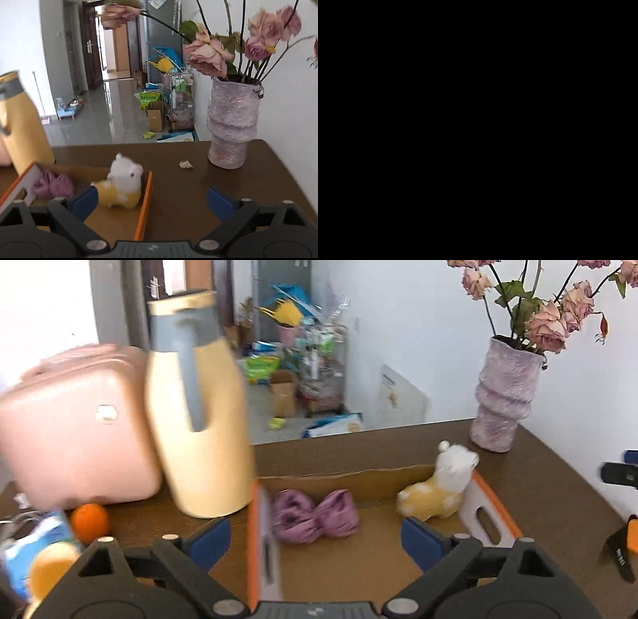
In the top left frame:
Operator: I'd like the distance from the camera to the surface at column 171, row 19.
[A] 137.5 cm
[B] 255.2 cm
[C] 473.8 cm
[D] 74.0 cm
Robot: B
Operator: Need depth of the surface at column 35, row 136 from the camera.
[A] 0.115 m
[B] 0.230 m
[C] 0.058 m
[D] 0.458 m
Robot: D
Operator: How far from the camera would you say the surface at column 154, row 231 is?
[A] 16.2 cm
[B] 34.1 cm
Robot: B
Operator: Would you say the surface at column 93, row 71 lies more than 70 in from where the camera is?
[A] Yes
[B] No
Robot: A
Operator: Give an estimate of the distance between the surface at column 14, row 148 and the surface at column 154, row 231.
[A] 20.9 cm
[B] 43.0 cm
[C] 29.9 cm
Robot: B
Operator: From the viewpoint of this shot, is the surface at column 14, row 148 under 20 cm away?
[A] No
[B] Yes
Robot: A
